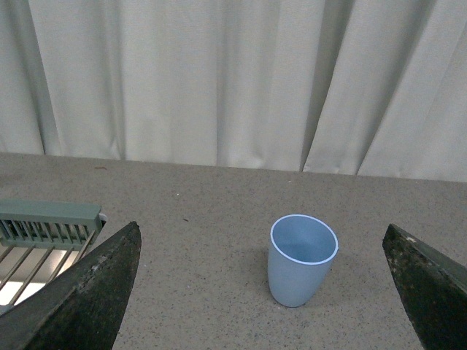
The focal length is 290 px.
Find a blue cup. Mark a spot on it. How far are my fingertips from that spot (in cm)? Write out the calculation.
Where the fingertips would meet: pixel (258, 240), depth: about 10.2 cm
Blue cup: pixel (303, 247), depth: about 39.0 cm
Forward = object depth - fingertip depth = 39.0 - 10.2 = 28.8 cm
Right of the fingertips: about 8.6 cm
Down from the fingertips: about 7.0 cm
Straight-line distance = sqrt(forward^2 + right^2 + down^2) = sqrt(28.8^2 + 8.6^2 + 7.0^2) = 30.9 cm
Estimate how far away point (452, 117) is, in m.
0.58
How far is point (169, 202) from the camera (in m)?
0.54
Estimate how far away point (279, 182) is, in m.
0.62
